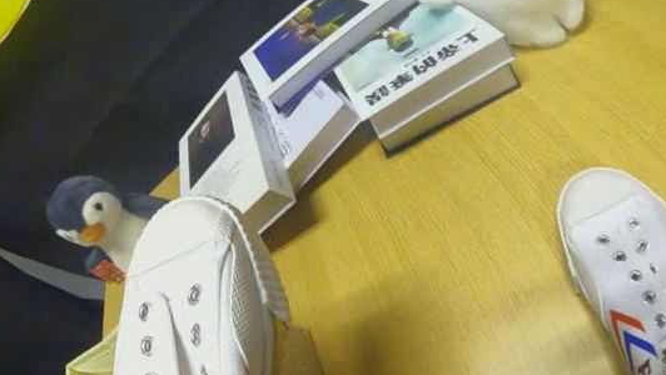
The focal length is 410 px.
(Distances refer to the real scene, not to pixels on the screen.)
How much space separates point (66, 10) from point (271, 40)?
15.86 inches

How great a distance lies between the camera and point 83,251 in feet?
3.144

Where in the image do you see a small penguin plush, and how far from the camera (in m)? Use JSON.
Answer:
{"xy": [98, 225], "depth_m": 0.467}

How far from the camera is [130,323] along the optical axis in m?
0.152

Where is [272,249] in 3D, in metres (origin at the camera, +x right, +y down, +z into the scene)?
(-0.072, 0.085, 0.486)

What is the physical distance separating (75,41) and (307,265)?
0.638 m

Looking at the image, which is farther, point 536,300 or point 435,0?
point 435,0

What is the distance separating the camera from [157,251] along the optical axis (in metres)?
0.166

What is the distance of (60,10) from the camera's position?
1.858 feet

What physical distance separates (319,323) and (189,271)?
0.268 meters

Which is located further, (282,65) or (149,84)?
(149,84)

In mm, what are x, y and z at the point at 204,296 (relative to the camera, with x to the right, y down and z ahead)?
(-46, 45, 137)

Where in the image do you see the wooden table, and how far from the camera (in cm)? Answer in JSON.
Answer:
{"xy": [467, 319], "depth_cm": 30.4}

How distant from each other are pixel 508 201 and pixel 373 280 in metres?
0.151

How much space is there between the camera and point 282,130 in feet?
1.601

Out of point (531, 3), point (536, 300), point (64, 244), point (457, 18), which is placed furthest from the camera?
point (64, 244)

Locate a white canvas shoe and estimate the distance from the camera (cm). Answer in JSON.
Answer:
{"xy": [192, 319], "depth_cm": 13.5}

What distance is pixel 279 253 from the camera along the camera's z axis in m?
0.476

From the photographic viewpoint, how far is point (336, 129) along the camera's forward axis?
443 millimetres

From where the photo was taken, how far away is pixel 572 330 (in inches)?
9.76
